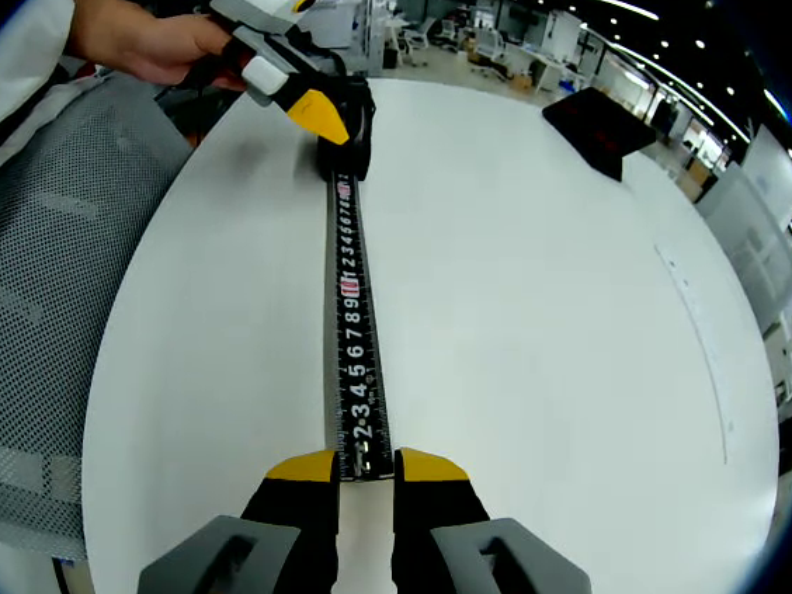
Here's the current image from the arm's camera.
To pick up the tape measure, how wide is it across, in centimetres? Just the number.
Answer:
2.3
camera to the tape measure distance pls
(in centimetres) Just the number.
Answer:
12.5
